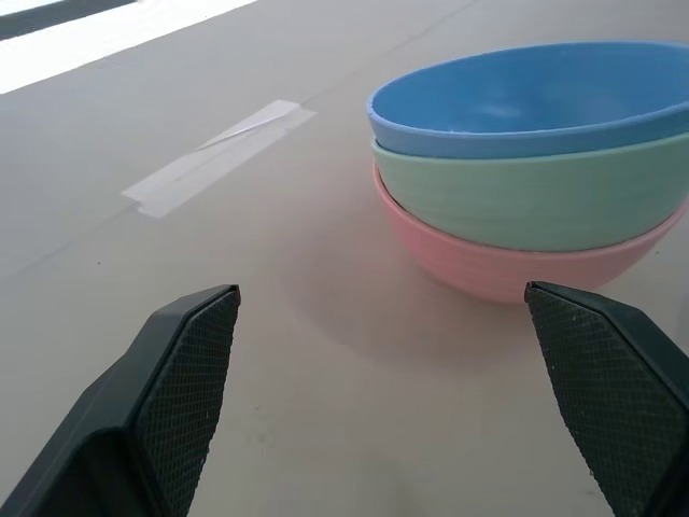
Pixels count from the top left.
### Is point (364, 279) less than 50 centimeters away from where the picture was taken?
yes

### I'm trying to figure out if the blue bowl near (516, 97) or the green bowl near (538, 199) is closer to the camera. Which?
the green bowl

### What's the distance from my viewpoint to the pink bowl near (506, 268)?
16.4 centimeters

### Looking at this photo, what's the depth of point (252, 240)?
26.6 centimeters

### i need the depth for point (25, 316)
24.4 centimeters

